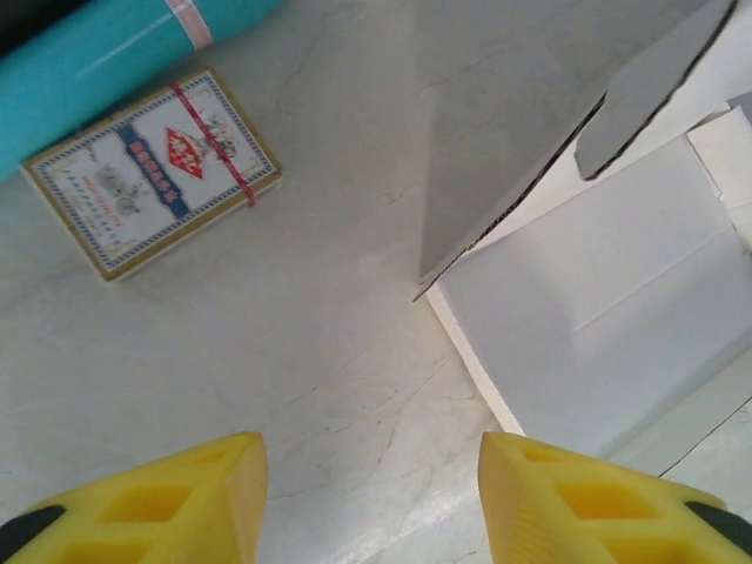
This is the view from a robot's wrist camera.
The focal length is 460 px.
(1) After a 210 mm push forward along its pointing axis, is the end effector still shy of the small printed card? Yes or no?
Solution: No
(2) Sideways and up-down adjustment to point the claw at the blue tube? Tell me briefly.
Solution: 102 mm left and 77 mm up should do it.
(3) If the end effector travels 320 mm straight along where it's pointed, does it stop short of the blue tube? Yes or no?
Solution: No
